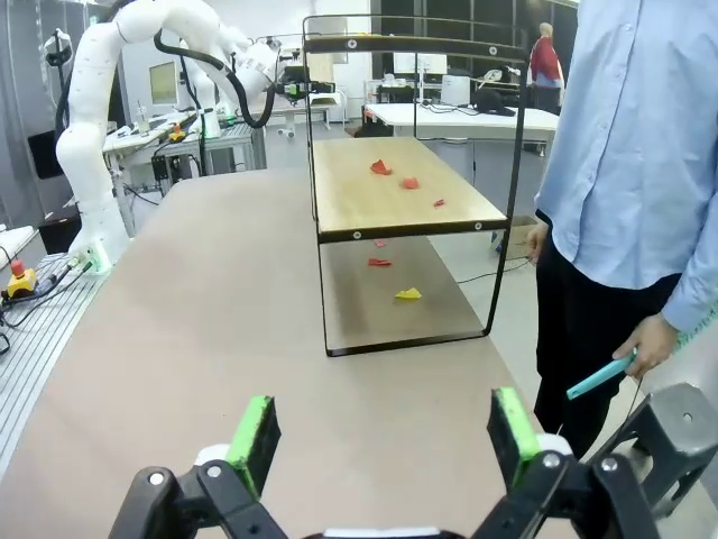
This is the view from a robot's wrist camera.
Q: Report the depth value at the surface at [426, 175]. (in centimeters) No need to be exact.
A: ~55 cm
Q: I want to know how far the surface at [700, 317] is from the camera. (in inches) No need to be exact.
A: ~16 in
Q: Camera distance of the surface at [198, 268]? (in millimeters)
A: ~687 mm
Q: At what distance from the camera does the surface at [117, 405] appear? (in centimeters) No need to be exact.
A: ~42 cm
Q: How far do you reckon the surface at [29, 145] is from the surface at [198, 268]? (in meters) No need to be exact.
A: ~3.28 m
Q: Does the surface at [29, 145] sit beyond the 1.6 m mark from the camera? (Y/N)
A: Y
